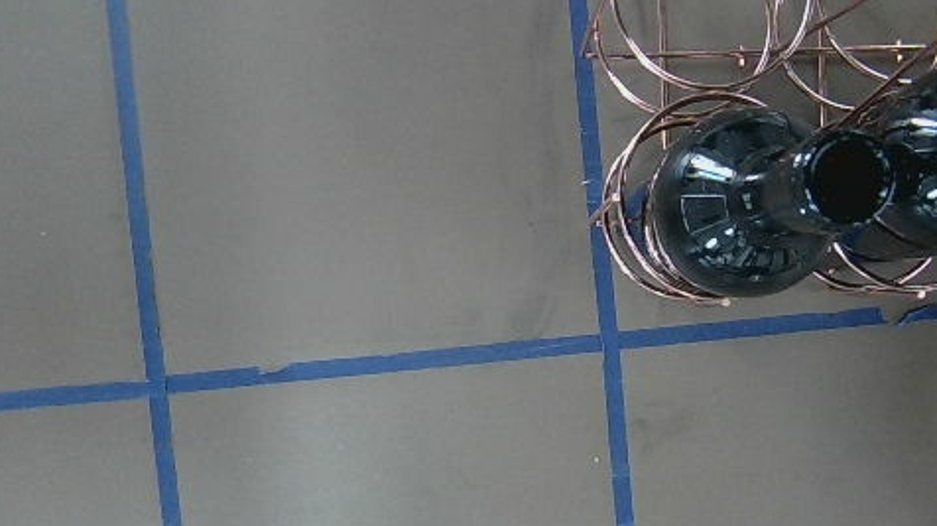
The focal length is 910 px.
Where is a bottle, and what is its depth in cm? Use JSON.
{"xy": [754, 194], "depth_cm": 29.5}
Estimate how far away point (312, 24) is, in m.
0.482
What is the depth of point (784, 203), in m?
0.260
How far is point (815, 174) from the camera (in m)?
0.245
